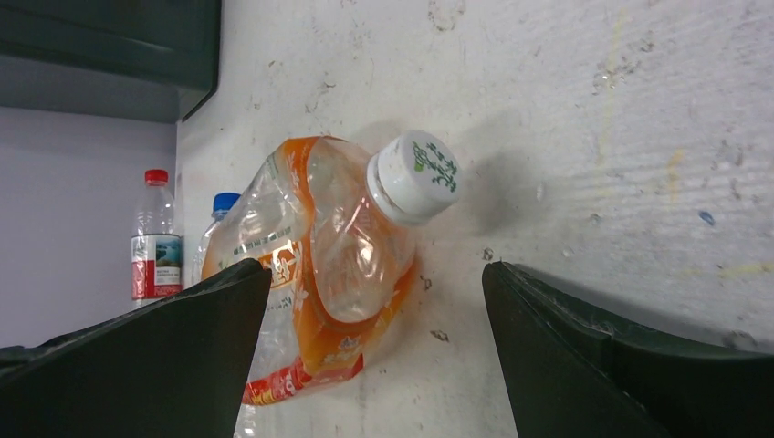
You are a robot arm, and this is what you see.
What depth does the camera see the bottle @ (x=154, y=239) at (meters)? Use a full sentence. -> The distance from the camera to the bottle @ (x=154, y=239) is 0.553 meters.
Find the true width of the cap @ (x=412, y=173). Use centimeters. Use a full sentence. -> The breadth of the cap @ (x=412, y=173) is about 3.2 centimeters.
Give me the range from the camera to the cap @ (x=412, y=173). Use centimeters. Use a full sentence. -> The cap @ (x=412, y=173) sits 12.5 centimeters from the camera.
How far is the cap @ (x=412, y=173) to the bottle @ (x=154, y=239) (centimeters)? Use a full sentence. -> The distance separating the cap @ (x=412, y=173) and the bottle @ (x=154, y=239) is roughly 54.3 centimeters.
